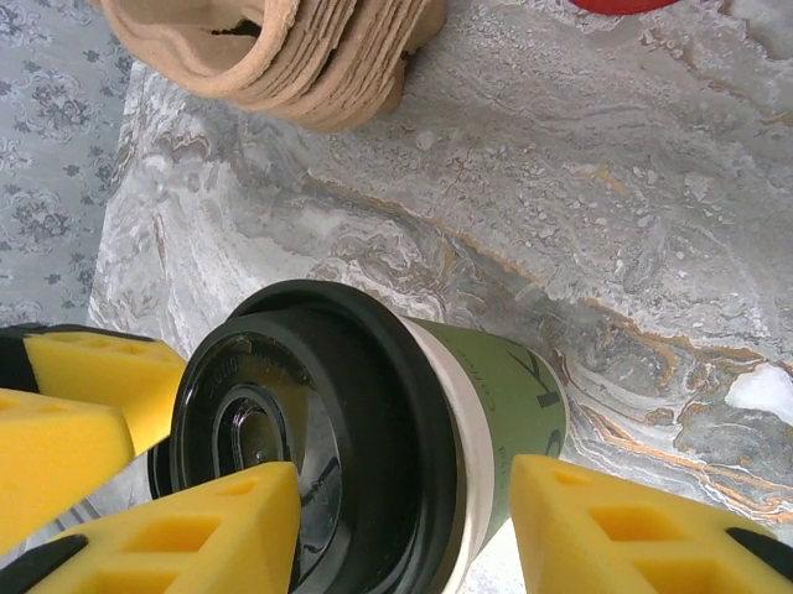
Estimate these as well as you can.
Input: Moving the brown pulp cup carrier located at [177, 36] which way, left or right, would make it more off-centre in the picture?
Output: Left
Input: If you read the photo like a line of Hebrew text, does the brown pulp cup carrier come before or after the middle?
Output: After
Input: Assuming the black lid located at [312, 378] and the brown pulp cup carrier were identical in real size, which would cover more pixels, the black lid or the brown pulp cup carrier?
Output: The black lid
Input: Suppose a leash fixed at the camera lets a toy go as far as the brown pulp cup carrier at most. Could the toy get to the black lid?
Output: Yes
